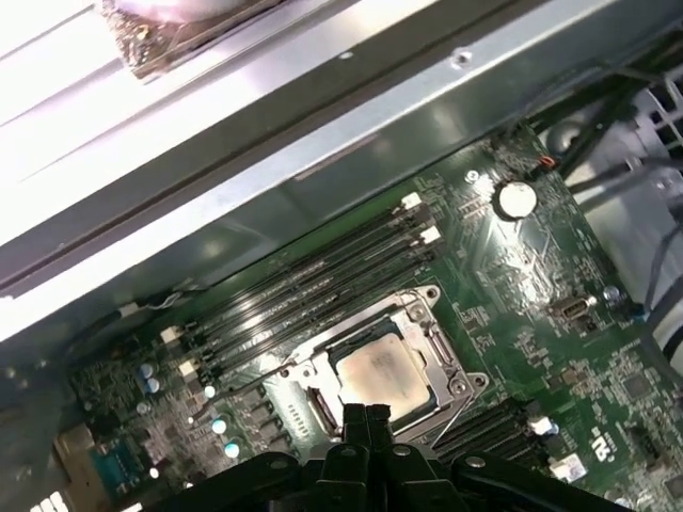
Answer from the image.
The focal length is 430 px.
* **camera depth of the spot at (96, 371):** 0.24m
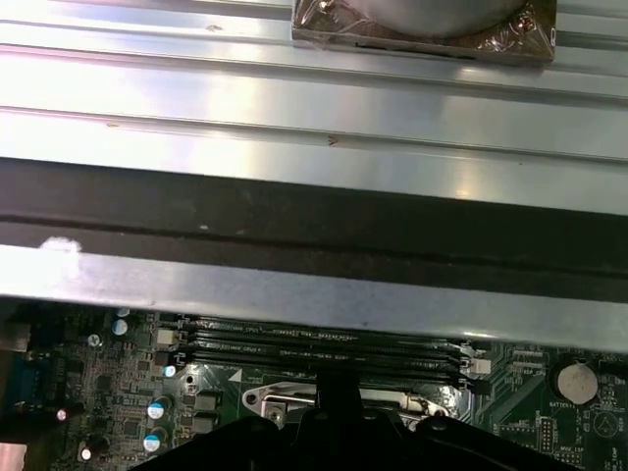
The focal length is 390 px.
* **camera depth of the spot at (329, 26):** 0.23m
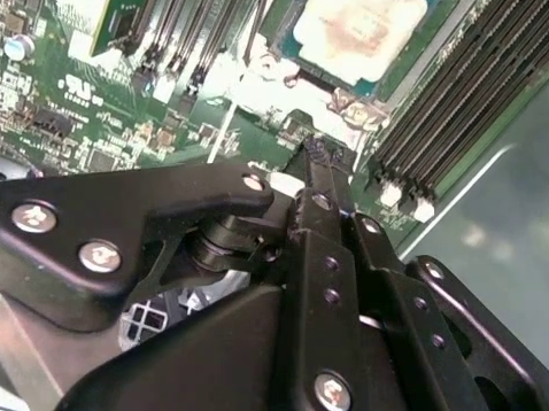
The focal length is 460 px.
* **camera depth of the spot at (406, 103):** 0.21m
